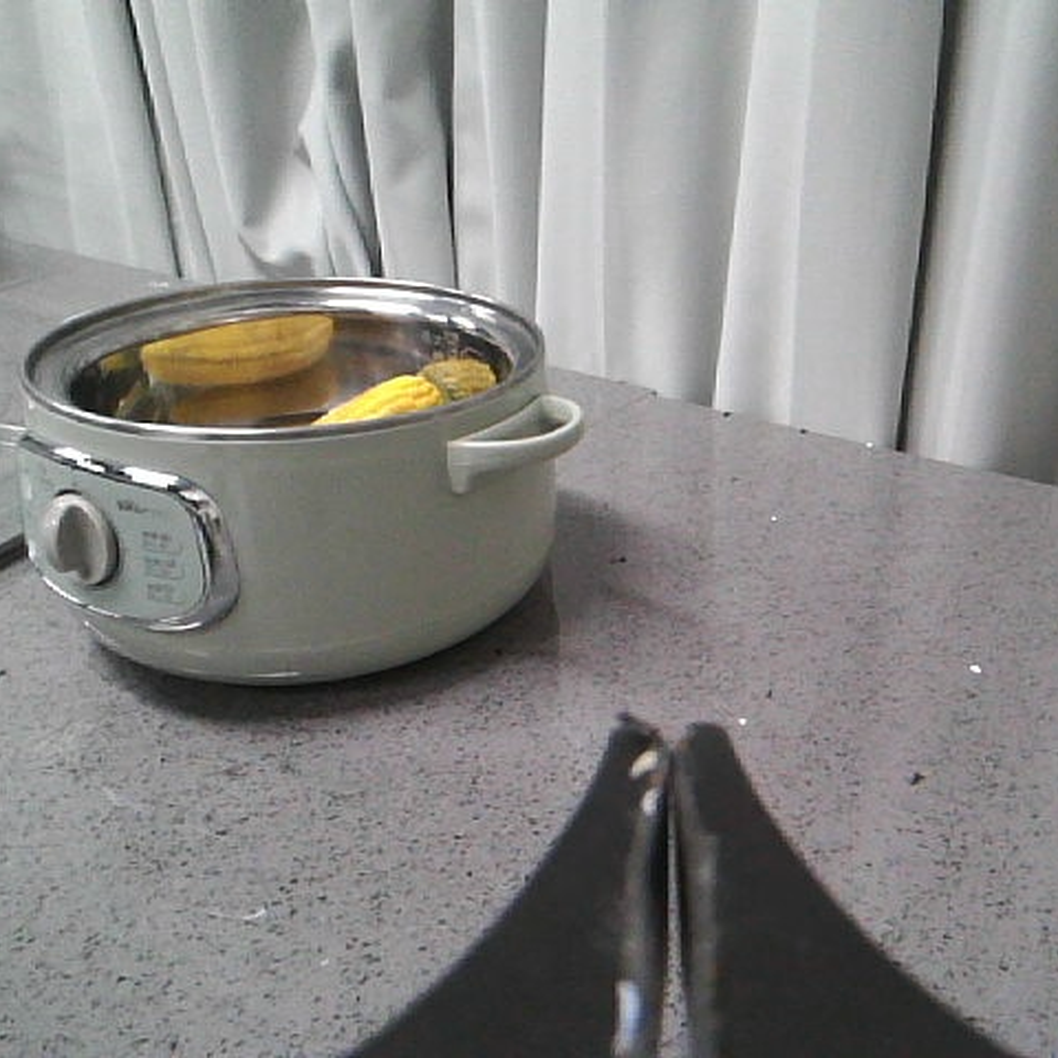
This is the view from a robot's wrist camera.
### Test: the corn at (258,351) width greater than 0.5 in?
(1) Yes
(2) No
(1)

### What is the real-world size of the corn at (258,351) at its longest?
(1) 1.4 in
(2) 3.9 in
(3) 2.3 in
(2)

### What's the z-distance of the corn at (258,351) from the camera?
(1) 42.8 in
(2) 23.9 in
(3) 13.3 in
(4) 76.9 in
(2)

